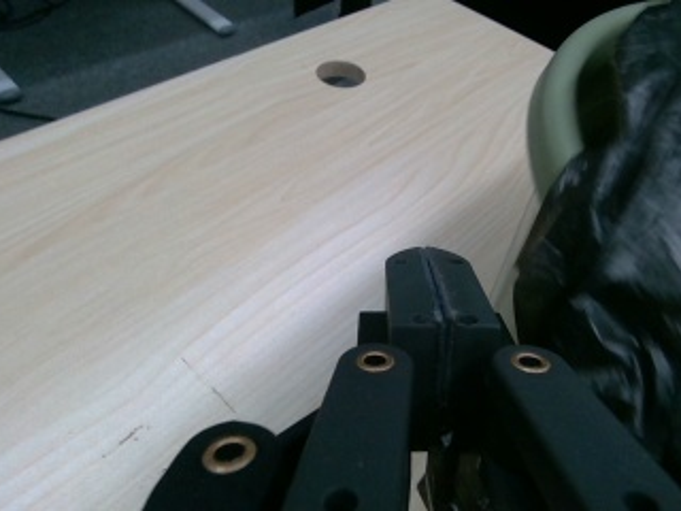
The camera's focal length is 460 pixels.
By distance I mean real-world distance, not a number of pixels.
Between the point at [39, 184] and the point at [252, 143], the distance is 15.3 centimeters.
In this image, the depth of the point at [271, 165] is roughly 37.7 centimeters.
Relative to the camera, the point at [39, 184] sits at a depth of 34.7 centimeters.
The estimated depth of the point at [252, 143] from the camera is 39.1 centimeters.
